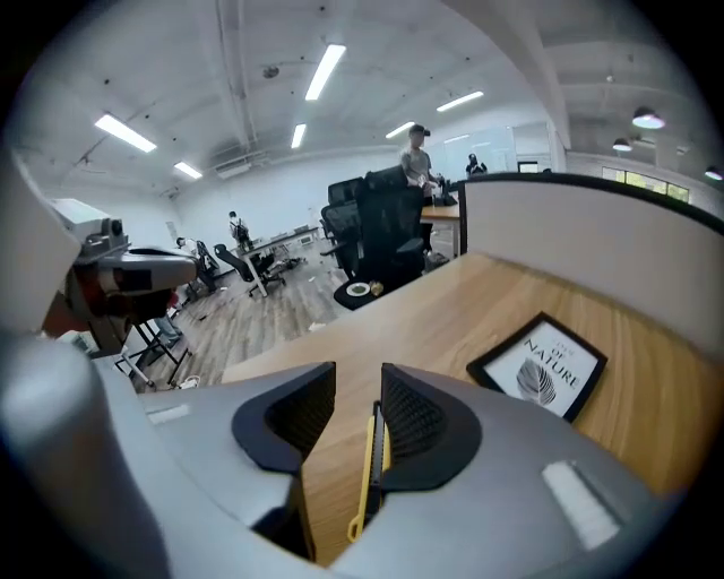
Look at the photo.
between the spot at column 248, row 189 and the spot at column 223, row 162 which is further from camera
The spot at column 248, row 189

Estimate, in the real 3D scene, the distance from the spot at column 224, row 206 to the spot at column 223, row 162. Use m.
1.3 m

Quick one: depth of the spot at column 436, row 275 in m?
0.5 m

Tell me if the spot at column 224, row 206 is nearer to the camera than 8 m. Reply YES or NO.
YES

